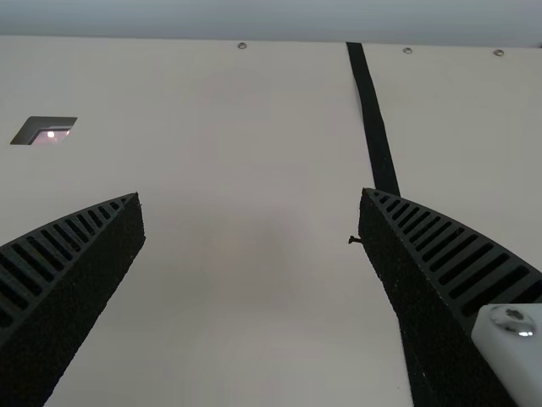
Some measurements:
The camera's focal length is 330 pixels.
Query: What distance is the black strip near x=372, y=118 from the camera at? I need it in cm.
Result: 41 centimeters
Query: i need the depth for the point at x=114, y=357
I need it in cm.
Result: 25 centimeters
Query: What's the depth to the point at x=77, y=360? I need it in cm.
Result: 25 centimeters
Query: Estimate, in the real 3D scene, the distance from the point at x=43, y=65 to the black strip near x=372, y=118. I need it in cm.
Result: 48 centimeters
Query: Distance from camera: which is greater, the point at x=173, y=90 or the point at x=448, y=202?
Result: The point at x=173, y=90
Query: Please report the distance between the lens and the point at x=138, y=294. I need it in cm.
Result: 28 centimeters
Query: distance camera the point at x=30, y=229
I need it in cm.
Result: 32 centimeters
